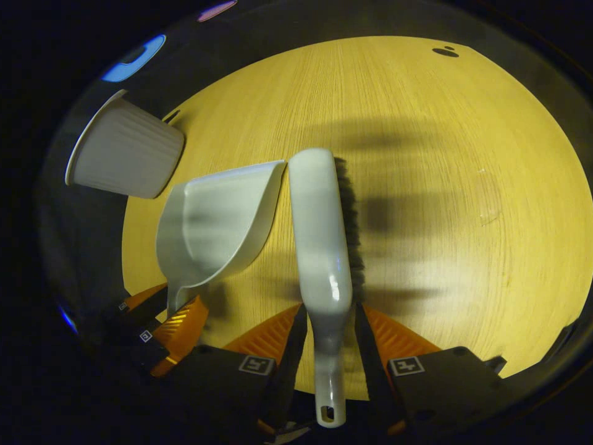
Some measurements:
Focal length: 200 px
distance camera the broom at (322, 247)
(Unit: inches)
Estimated at 5.0 in.
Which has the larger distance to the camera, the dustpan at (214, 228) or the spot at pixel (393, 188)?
The dustpan at (214, 228) is farther.
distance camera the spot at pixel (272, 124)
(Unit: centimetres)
Its depth is about 22.7 cm.
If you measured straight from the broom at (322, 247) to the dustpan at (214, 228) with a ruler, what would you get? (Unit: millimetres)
152 mm or so.
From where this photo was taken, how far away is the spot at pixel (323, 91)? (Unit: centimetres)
That's 20.5 cm.
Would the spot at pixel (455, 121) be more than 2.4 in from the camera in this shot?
Yes
